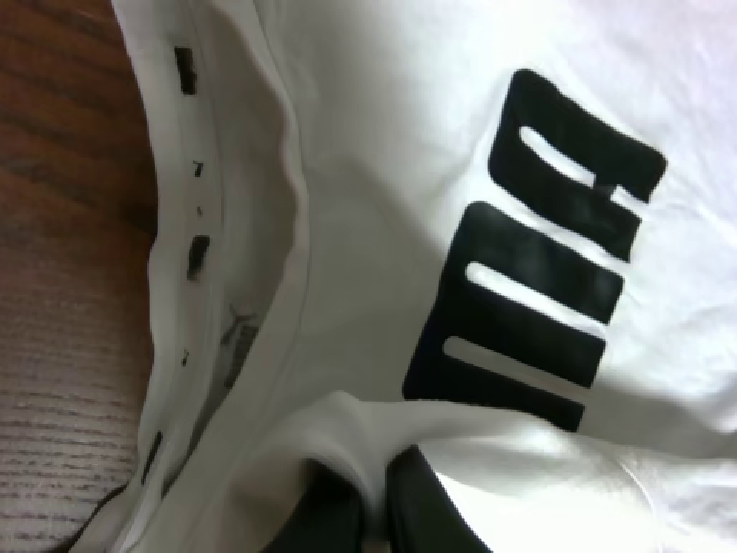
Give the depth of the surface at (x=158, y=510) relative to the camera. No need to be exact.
15 cm.

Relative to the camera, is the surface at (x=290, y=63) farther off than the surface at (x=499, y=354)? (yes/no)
No.

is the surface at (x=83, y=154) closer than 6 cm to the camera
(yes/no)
No.

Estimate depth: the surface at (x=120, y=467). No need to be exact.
15 cm.

